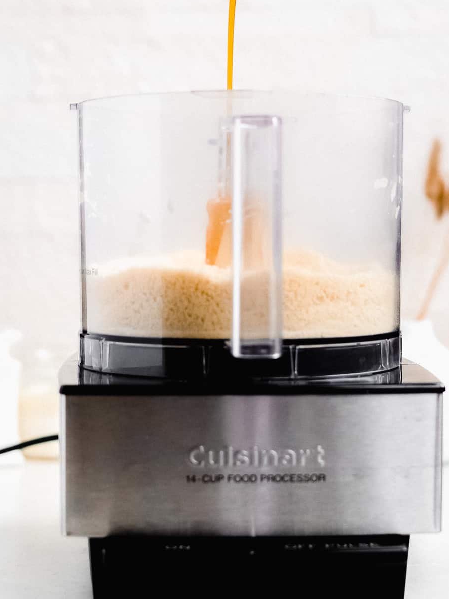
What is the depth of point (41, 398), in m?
0.91
